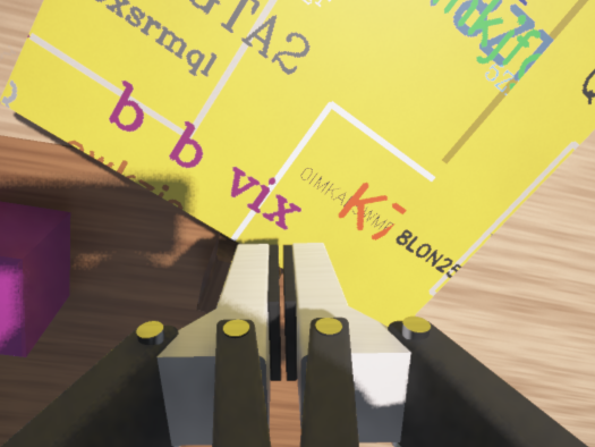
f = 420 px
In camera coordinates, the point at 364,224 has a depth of 143 mm.
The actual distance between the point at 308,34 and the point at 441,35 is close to 38 mm.
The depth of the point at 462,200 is 143 mm.
